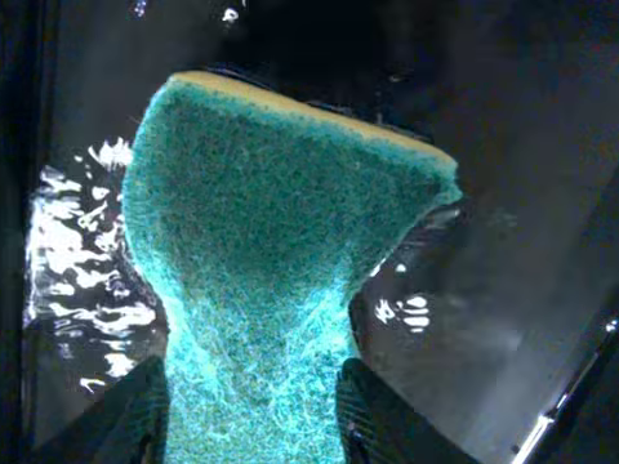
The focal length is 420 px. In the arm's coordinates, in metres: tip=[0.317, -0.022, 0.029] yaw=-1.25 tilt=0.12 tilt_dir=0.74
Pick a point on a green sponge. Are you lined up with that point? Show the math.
Green sponge: at (275, 258)
Where the gripper would land: (248, 365)
Offset right in the image ≈ 0.005 m
Offset up in the image ≈ 0.029 m
Image right, in the arm's axes = (cos(yaw), sin(yaw)) = (cos(-1.25), sin(-1.25)) = (0.315, -0.949)
Image up, in the arm's axes = (-sin(yaw), cos(yaw)) = (0.949, 0.315)
Move = offset right * image right + offset up * image up = 0.005 * (0.315, -0.949) + 0.029 * (0.949, 0.315) = (0.029, 0.004) m
New position = tip + move = (0.317, -0.022) + (0.029, 0.004) = (0.346, -0.018) m
Length of the move = sqrt(0.029^2 + 0.004^2) = 0.029 m
Lined up (within 0.02 m)? 0.029 >= 0.02, so no
